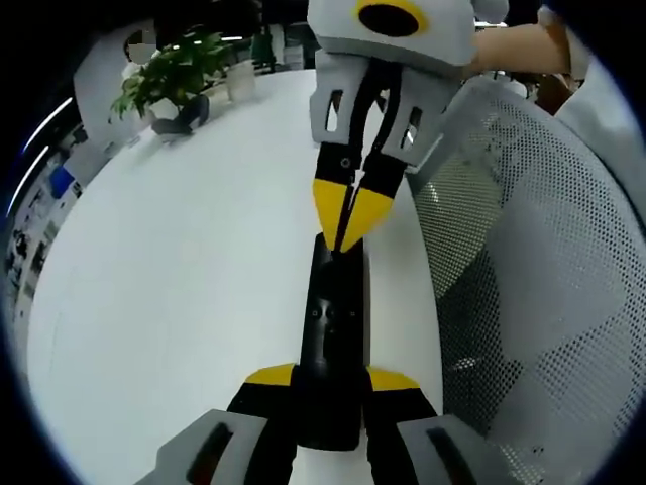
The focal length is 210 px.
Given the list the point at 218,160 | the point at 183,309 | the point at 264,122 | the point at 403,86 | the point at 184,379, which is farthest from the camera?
the point at 264,122

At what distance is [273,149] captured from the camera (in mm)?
281

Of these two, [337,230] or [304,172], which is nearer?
[337,230]

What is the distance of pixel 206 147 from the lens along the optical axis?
0.313 metres

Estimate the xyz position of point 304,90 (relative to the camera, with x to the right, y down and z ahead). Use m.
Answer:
(-0.097, -0.547, 0.521)

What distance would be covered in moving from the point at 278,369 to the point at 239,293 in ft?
0.275

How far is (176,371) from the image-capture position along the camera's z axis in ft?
0.391

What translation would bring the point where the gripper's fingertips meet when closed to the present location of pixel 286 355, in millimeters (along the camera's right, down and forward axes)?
(-31, 14, 9)

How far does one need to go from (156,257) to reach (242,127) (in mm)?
318

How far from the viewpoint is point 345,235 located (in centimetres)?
13.8

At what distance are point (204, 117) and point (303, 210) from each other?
47.1 centimetres

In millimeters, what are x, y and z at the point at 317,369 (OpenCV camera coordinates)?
(-10, 62, 112)

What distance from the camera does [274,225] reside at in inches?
7.70

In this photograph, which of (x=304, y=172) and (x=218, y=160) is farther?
(x=218, y=160)

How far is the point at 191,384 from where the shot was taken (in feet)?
0.379

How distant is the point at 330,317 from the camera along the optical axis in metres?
0.129

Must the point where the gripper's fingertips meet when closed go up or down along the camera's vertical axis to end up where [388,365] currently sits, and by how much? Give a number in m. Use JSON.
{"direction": "down", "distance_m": 0.020}

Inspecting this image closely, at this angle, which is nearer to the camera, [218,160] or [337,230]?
[337,230]

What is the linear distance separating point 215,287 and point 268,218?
0.084 m

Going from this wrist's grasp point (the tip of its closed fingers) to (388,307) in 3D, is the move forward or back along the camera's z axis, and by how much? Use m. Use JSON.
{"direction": "forward", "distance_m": 0.028}

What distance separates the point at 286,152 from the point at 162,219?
0.198m

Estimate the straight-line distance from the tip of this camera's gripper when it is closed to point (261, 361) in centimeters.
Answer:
5.2

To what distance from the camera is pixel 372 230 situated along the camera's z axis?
0.191m

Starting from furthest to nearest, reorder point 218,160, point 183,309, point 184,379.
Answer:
point 218,160 → point 183,309 → point 184,379

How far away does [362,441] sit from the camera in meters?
0.088

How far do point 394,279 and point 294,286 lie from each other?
0.079 m

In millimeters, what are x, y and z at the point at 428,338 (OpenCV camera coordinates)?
(69, 57, 138)
